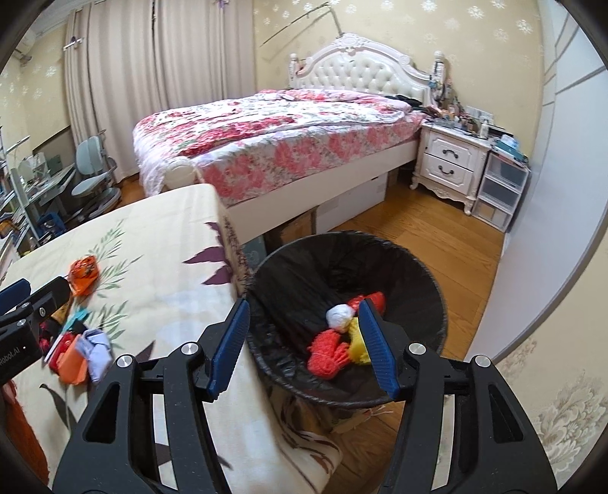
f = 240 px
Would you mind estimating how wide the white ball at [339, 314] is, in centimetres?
roughly 3.9 centimetres

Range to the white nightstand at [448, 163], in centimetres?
About 138.1 centimetres from the camera.

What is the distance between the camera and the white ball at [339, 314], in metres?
Its depth is about 0.349 metres.

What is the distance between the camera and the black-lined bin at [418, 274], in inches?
Depth: 12.9 inches.

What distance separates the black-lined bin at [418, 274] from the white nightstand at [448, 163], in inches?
The distance is about 59.1 inches.

